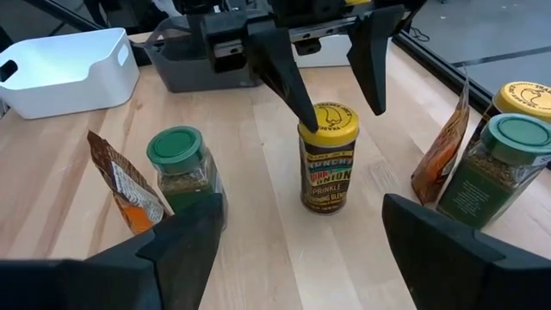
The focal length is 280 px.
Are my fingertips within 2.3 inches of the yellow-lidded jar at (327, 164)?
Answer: No
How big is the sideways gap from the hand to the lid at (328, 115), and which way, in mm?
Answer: Right by 31 millimeters
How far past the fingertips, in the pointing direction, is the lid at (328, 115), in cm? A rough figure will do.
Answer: 13 centimeters
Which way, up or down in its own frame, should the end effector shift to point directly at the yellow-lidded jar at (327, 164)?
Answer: Down
